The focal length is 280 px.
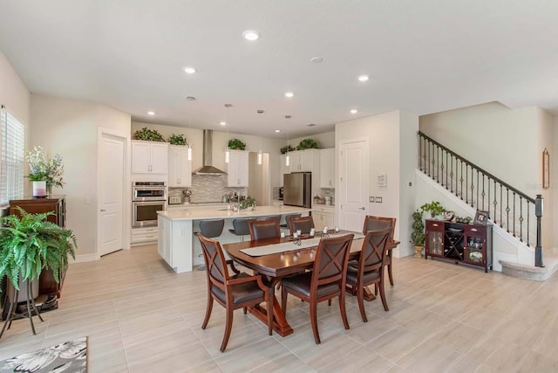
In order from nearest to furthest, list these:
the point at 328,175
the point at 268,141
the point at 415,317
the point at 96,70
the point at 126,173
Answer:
the point at 415,317, the point at 96,70, the point at 126,173, the point at 328,175, the point at 268,141

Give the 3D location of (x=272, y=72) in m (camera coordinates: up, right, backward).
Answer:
(1.47, -0.08, -3.66)

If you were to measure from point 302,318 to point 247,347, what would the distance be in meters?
0.76

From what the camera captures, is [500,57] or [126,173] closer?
[500,57]

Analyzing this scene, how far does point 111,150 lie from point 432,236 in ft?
21.2

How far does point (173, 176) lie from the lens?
6.95 m

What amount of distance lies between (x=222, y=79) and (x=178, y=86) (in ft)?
2.47

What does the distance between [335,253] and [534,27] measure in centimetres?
272

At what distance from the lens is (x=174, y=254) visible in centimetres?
452

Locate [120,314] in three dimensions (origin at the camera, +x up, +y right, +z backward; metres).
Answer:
(-1.42, -1.75, -3.14)

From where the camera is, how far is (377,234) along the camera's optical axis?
304cm

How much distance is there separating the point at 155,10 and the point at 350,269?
125 inches

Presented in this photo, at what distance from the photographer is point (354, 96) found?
183 inches

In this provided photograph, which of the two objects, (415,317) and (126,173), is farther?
(126,173)

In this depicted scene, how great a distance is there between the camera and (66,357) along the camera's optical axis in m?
2.36

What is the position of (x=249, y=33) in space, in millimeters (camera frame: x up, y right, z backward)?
(1458, -279, -2713)

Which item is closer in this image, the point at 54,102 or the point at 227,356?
the point at 227,356

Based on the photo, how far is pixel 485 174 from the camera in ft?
17.0

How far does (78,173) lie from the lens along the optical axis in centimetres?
503

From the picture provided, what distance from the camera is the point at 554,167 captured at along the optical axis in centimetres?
585

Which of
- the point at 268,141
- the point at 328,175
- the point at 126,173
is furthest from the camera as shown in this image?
the point at 268,141

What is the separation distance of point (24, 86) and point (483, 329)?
22.0 feet

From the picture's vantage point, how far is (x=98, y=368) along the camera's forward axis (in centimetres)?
224
